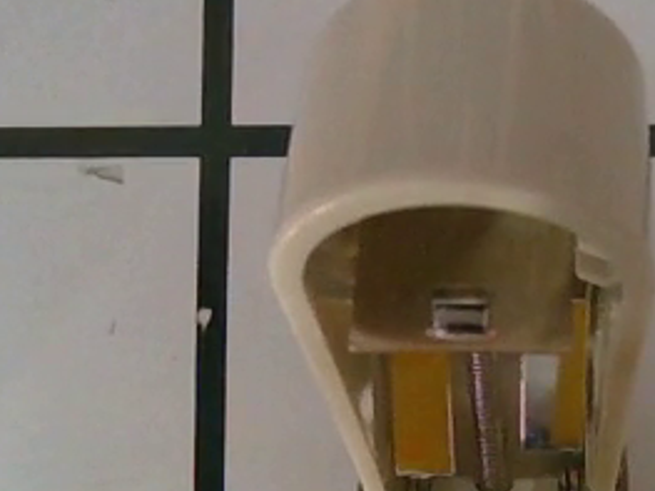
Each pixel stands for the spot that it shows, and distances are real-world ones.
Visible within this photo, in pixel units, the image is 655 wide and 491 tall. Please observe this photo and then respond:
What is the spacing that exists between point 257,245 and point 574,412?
5.7cm

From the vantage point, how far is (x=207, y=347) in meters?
0.126

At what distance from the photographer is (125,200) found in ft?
0.428

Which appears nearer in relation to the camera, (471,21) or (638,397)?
(471,21)

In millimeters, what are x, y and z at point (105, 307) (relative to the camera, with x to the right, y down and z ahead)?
(-28, 8, 129)

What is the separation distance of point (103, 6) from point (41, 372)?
0.047m

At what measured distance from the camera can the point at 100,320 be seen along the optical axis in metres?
0.129

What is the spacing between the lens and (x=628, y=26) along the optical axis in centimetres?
11.9

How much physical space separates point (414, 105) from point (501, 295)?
13 millimetres

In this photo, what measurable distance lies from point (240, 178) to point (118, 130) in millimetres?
17

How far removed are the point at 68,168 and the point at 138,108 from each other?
1.2 cm

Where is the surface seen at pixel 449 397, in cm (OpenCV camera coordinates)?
(1.0, 1.2, 7.7)

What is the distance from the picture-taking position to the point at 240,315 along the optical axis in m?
0.126

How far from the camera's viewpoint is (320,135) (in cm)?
5.6

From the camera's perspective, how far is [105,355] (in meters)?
0.129

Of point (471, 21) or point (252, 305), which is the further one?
point (252, 305)

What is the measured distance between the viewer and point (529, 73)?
52mm

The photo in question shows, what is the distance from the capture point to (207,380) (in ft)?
0.412

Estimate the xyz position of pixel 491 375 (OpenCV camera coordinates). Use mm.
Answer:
(13, 10, 75)
